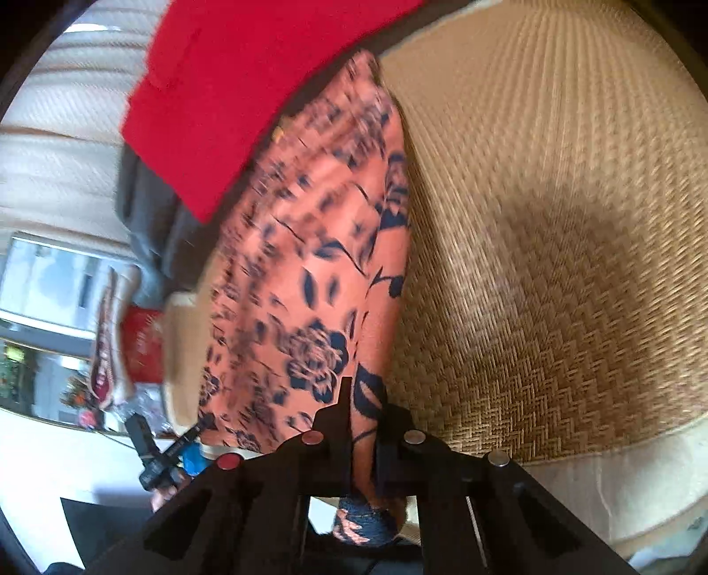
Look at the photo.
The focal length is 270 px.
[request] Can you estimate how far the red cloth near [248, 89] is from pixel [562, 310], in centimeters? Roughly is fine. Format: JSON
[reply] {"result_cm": 56}
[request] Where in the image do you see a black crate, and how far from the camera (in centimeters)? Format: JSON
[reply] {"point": null, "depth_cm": null}
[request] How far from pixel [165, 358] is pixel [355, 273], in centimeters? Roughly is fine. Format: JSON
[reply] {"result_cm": 97}
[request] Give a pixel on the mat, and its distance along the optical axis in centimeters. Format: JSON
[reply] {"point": [553, 221], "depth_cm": 11}
